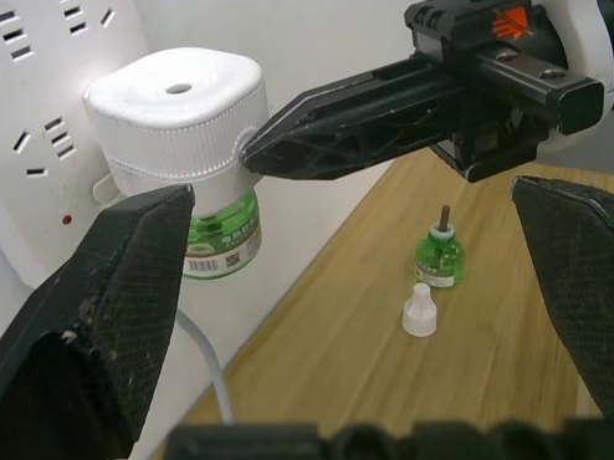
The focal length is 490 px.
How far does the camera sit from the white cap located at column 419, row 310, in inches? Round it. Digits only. 15
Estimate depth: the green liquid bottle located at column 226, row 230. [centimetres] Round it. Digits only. 17
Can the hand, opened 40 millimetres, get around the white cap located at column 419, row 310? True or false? true
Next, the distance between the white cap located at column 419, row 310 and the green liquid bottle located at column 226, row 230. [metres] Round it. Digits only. 0.26
